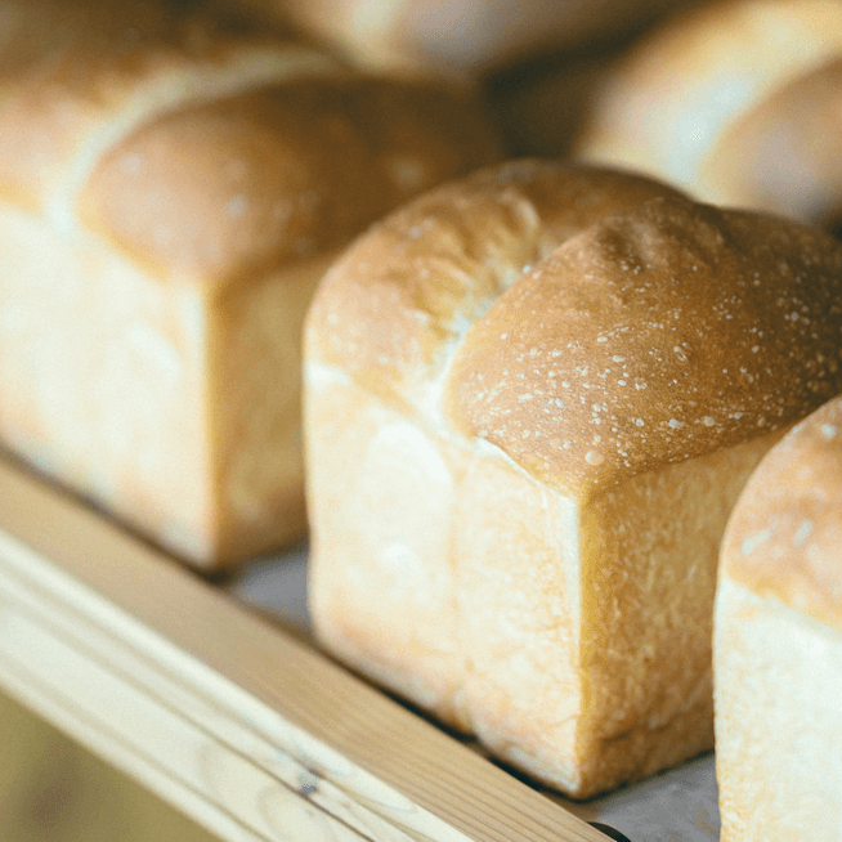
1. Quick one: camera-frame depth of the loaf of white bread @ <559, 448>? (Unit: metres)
around 0.729 metres
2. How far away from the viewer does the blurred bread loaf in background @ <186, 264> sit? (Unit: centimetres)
around 84.1 centimetres
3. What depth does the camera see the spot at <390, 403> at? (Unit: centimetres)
around 77.6 centimetres
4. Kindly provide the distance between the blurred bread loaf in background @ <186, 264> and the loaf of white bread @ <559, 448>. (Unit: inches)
around 6.9 inches
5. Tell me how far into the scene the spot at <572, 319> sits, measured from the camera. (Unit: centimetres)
around 74.1 centimetres
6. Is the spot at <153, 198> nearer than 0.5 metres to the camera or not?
nope
